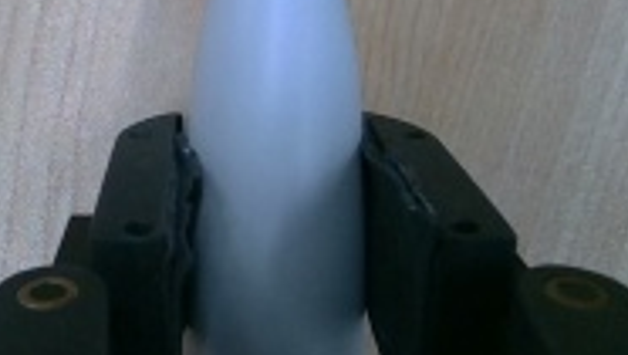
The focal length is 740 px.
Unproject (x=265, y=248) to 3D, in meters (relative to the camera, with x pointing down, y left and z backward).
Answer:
(0.008, 0.006, -0.088)

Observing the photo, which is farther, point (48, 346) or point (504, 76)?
point (504, 76)

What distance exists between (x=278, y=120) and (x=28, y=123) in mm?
44

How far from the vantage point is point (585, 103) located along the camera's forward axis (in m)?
0.120

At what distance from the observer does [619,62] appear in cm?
12.1

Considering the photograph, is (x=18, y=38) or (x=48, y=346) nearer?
(x=48, y=346)

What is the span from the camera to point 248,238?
87mm

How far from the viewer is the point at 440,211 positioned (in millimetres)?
78

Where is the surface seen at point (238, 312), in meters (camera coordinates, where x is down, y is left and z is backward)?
(0.016, 0.009, -0.088)

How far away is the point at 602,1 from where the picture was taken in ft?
0.394

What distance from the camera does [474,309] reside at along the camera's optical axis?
0.254 ft

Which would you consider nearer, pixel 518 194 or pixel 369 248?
pixel 369 248

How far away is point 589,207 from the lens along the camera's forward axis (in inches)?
4.77

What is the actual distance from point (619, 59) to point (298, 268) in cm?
6.5

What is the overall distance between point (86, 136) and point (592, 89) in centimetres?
7.9

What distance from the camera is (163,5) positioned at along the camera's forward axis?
110 millimetres

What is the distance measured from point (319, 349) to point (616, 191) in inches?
2.30

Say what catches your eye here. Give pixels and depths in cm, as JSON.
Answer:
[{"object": "toothbrush", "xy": [275, 238], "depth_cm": 8.8}]
